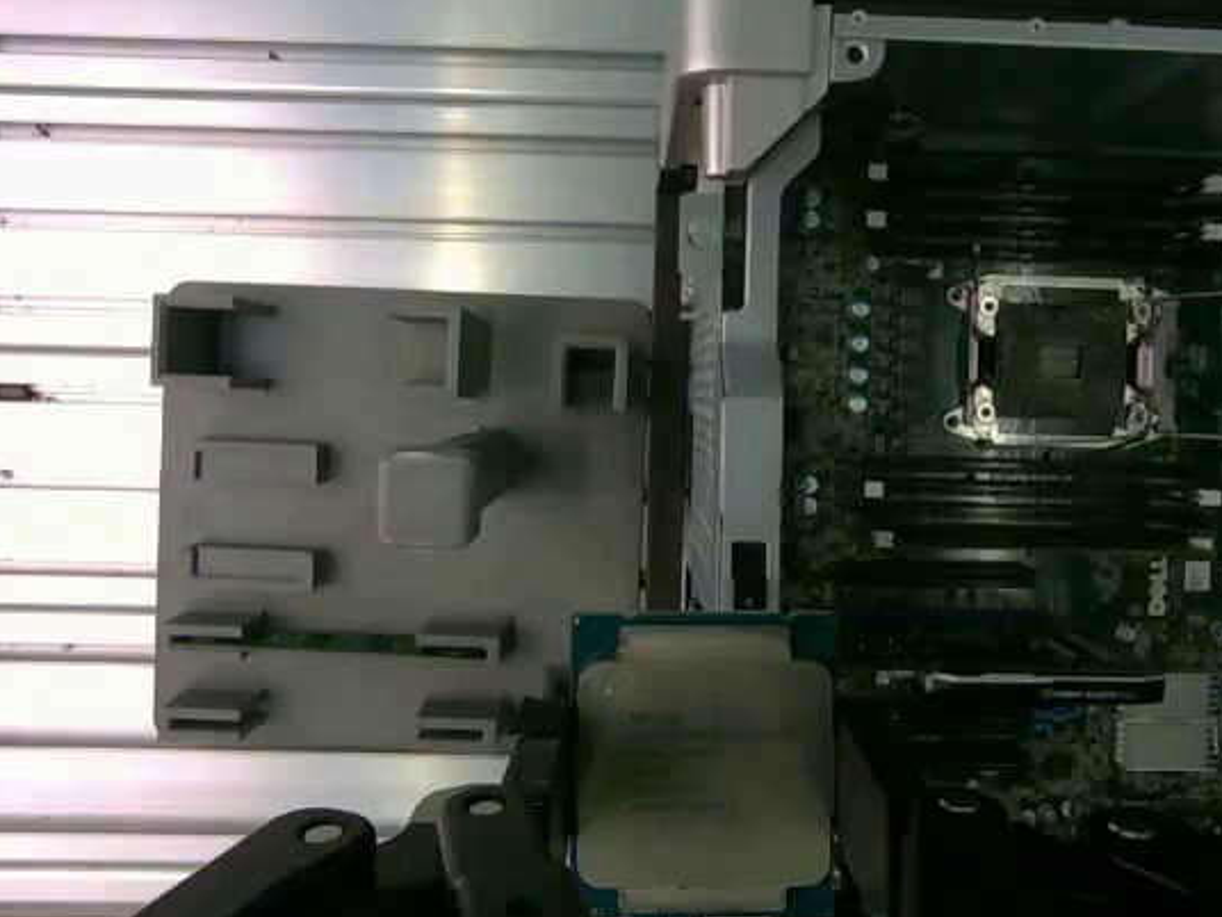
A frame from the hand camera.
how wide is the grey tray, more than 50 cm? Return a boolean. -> false
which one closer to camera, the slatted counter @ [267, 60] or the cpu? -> the cpu
